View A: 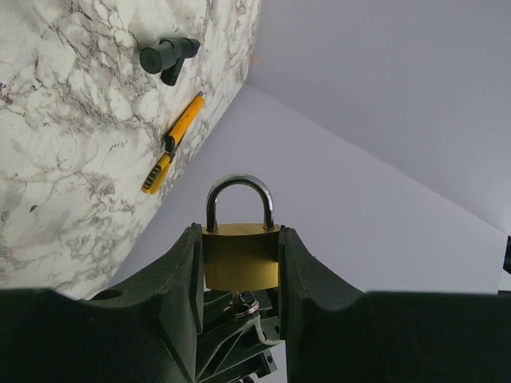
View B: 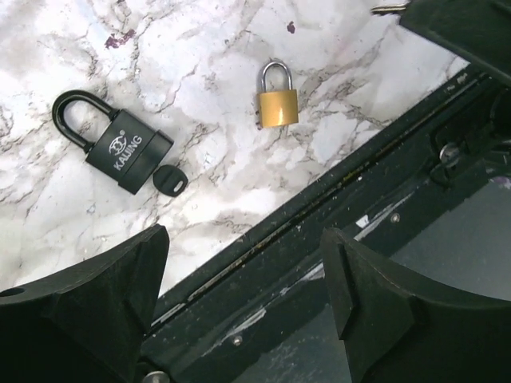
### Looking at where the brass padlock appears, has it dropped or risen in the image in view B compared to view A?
risen

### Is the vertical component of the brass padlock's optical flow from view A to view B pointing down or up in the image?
up

